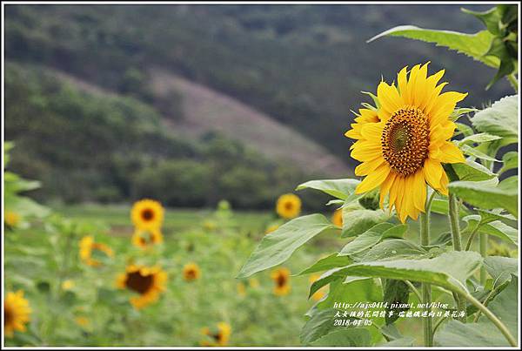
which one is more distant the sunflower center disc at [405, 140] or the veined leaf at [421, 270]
sunflower center disc
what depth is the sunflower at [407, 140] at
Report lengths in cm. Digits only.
100.6
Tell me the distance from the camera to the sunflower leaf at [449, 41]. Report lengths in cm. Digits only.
89.9
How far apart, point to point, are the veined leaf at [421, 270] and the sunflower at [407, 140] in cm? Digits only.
24.2
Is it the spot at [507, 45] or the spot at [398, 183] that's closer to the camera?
spot at [507, 45]
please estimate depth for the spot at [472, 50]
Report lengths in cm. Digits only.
90.4
